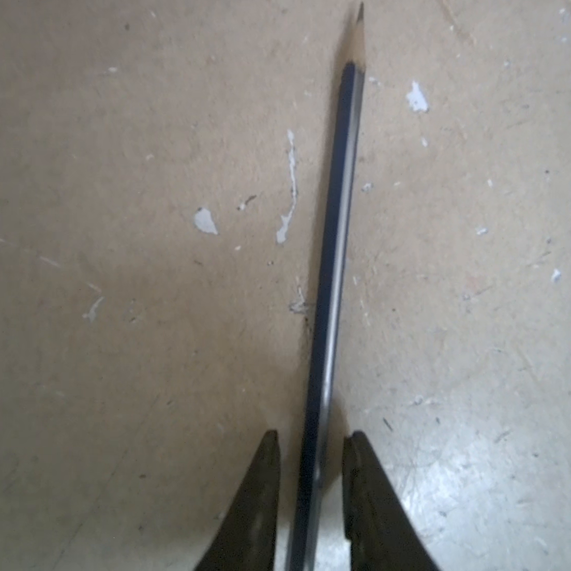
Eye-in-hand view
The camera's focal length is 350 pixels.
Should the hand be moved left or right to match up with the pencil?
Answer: Right
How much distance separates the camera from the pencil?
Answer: Roughly 0.101 meters
